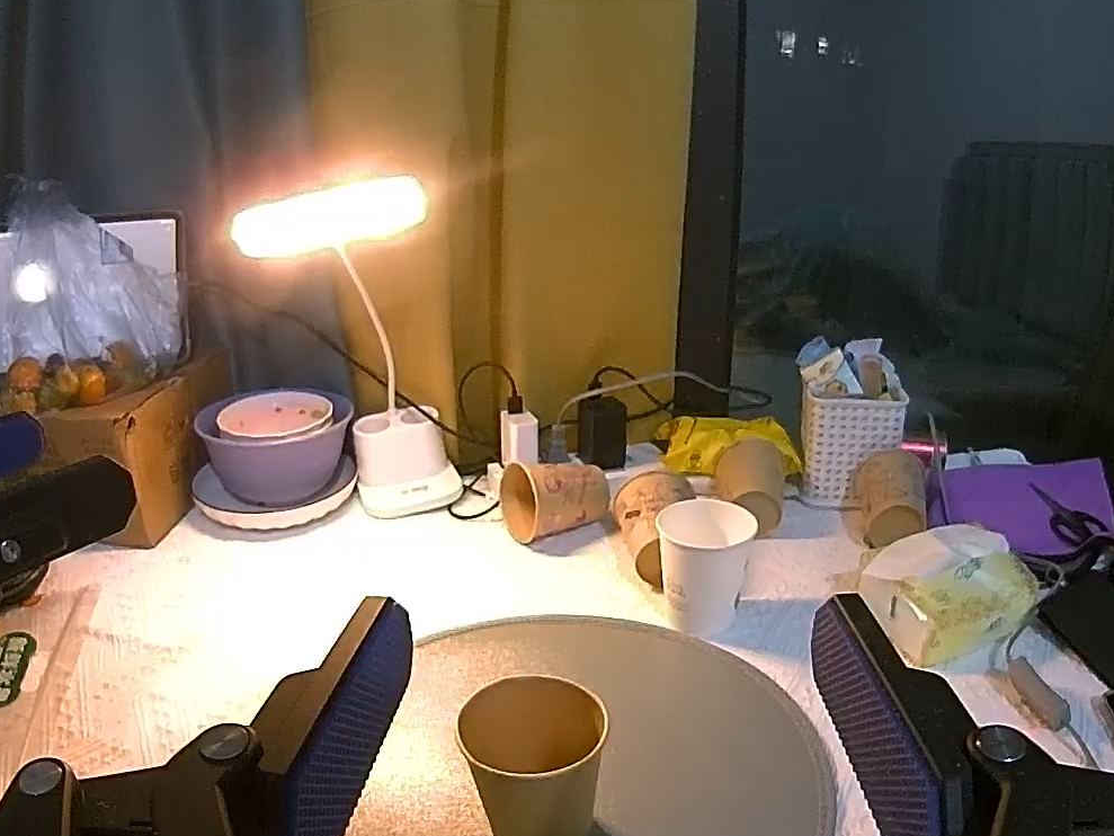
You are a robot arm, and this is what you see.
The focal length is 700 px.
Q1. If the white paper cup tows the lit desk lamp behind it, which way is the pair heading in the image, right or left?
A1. right

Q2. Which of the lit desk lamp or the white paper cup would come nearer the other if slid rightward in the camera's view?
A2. the lit desk lamp

